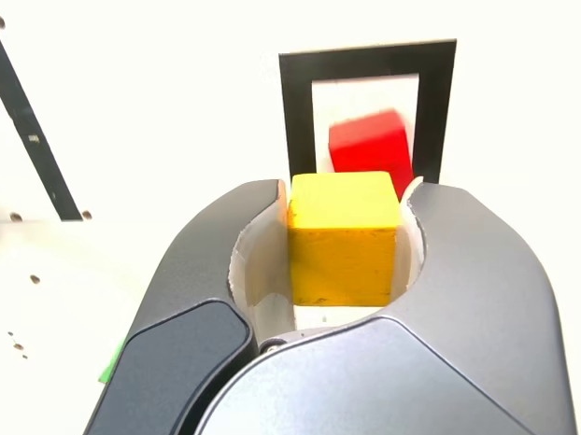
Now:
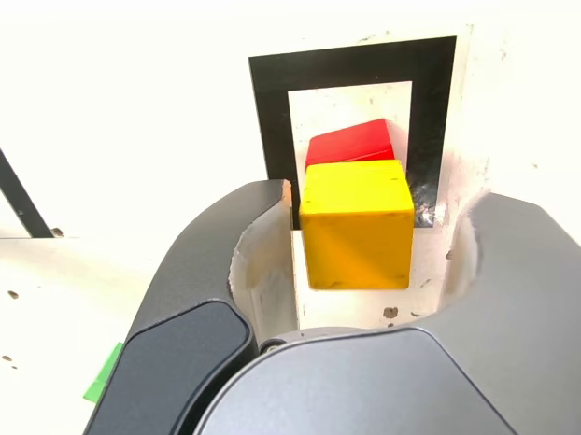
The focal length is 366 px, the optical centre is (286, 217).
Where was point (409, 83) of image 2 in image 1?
[417, 75]
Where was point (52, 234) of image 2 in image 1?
[82, 217]
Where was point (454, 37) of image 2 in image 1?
[454, 42]
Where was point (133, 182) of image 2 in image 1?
[164, 166]
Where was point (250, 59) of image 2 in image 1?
[280, 55]
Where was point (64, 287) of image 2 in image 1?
[86, 270]
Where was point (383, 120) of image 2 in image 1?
[393, 110]
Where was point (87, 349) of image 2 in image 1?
[100, 336]
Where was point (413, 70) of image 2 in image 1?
[420, 66]
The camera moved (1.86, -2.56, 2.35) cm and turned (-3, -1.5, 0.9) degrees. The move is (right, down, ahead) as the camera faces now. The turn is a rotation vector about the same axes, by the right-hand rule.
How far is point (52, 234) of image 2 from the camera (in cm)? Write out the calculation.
Same point in image 1: (82, 217)
Lens distortion: small
Corrected for the turn = (82, 217) rotated by (3, 1.5, -0.9) degrees = (94, 201)
Disparity in x = 94 - 52 = 42 px
Pixels from centre = 94 - 286 = -192 px
Depth = (focal length * move right - pixels from centre * move ahead) / disparity = (366 * 1.86 - (-192) * 2.35) / 42 = (680.76 - (-451.2)) / 42 = 1131.96 / 42 = 27.0 cm
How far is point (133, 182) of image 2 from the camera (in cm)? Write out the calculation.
Same point in image 1: (164, 166)
Lens distortion: small
Corrected for the turn = (164, 166) rotated by (3, 1.5, -0.9) degrees = (173, 149)
Disparity in x = 173 - 133 = 40 px
Pixels from centre = 173 - 286 = -113 px
Depth = (focal length * move right - pixels from centre * move ahead) / disparity = (366 * 1.86 - (-113) * 2.35) / 40 = (680.76 - (-265.55)) / 40 = 946.31 / 40 = 23.7 cm
